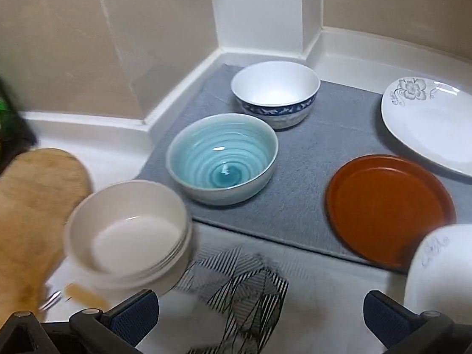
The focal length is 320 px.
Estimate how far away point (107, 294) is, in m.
0.297
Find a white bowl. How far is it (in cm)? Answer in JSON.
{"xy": [277, 93], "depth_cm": 48.5}
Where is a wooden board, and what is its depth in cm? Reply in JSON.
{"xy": [7, 282], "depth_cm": 32.7}
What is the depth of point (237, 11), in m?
0.454
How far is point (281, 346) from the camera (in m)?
0.278
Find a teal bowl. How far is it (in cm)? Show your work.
Location: (221, 160)
Endpoints: (166, 159), (275, 159)
Apparent span = 275 − 166 = 109 px
Actual span ≈ 12.9 cm
Depth = focal length × actual span ÷ apparent span = 320 × 12.9 ÷ 109 = 37.9 cm
